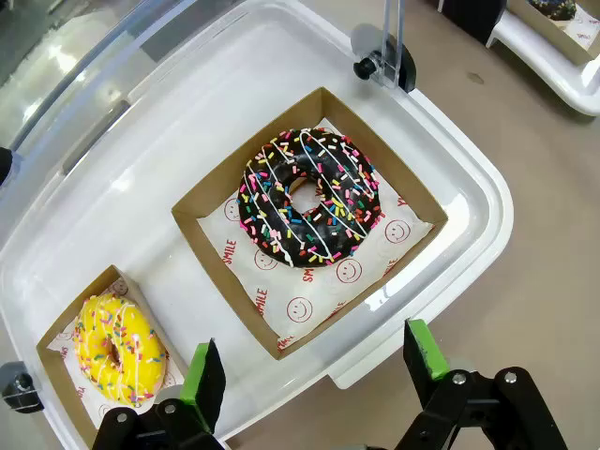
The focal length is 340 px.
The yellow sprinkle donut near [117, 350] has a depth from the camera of 8.7 inches.
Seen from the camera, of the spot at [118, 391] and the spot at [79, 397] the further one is the spot at [79, 397].
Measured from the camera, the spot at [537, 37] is 8.8 inches away.
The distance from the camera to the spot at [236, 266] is 9.7 inches.
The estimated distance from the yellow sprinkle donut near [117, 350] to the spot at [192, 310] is 2.7 inches.
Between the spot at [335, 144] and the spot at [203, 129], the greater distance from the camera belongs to the spot at [203, 129].
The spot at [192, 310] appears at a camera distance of 9.9 inches.
